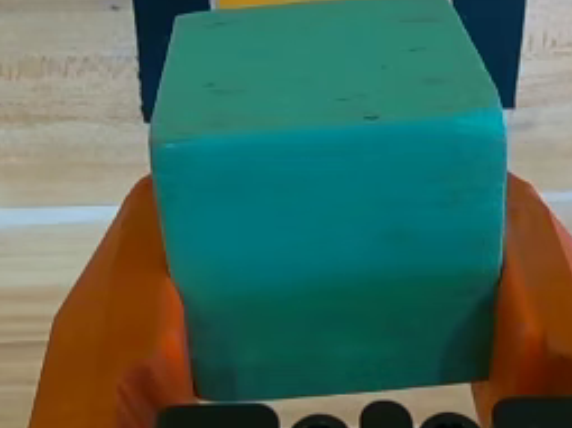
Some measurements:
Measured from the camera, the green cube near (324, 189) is 11.0cm away.
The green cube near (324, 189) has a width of 4.3cm.
